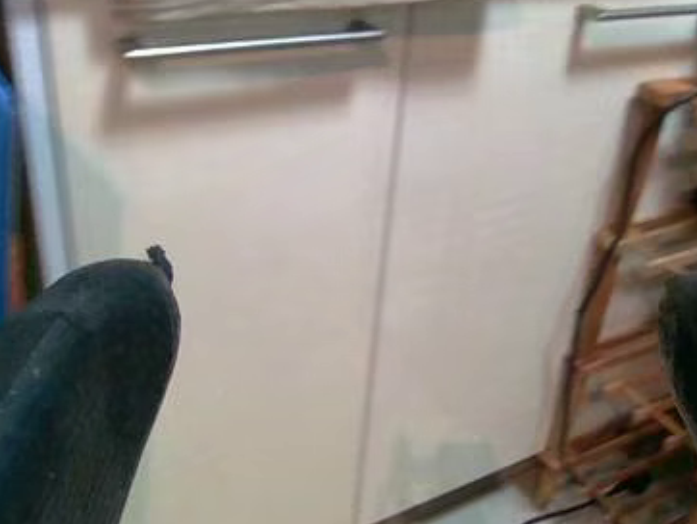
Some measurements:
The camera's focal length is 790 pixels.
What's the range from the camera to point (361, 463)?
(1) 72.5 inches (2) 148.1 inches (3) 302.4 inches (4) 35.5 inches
4

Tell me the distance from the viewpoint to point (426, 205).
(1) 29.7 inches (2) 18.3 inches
1

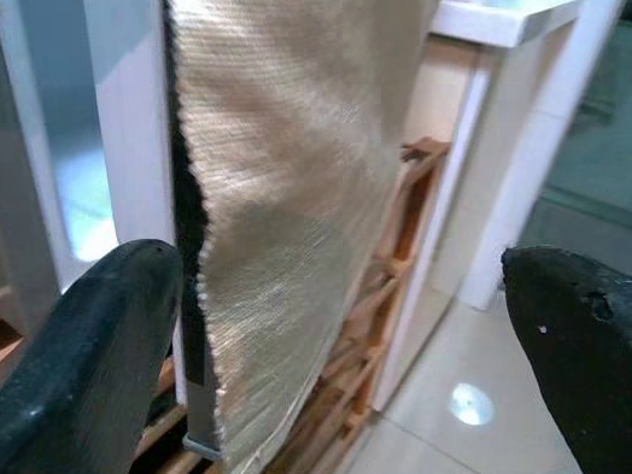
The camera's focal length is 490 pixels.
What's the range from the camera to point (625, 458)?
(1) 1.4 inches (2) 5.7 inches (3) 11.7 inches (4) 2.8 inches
4

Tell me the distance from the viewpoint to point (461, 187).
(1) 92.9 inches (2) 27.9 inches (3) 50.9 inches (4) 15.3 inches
2

